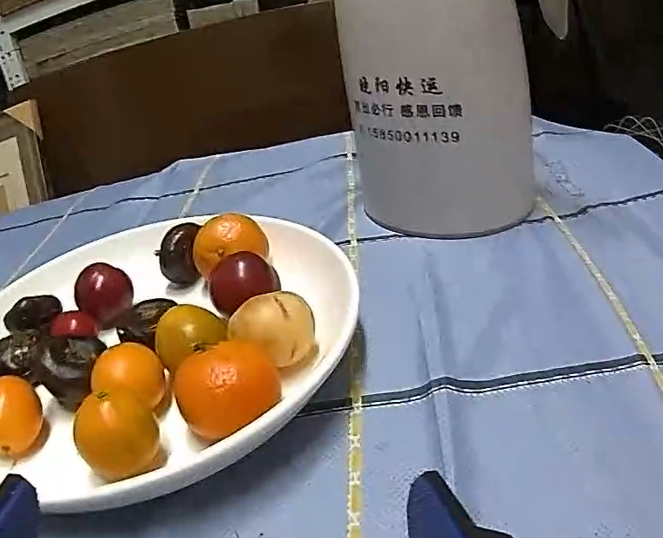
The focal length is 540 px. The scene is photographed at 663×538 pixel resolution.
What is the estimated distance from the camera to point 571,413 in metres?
0.219

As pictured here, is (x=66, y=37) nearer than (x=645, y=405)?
No

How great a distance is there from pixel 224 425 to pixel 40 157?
1.133 metres

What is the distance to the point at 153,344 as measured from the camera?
10.49 inches

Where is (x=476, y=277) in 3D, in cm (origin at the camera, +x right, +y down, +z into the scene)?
(9.1, 0.4, 32.7)

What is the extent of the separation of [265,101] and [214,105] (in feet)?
0.363

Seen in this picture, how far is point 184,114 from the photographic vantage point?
1.110m

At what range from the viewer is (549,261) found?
1.087 ft

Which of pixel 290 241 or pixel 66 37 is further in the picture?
pixel 66 37

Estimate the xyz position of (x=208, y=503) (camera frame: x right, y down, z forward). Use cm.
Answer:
(-4.9, 9.7, 20.2)

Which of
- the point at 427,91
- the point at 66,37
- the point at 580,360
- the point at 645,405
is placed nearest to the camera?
the point at 645,405

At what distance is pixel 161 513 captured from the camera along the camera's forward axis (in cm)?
19.9

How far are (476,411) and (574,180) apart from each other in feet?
0.908

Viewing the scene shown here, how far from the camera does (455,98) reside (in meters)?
0.328

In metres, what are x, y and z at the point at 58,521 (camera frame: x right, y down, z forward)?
(-0.118, 0.111, 0.195)

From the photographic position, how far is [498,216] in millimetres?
370

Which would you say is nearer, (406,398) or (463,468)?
(463,468)

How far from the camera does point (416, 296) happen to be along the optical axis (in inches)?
12.42

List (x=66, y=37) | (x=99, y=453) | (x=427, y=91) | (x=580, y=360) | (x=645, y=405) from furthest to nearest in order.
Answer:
(x=66, y=37) > (x=427, y=91) > (x=580, y=360) > (x=645, y=405) > (x=99, y=453)

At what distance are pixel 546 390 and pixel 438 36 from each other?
21.7 centimetres

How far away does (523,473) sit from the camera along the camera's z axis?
196mm

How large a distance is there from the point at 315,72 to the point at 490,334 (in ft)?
3.073

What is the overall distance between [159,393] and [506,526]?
6.34 inches
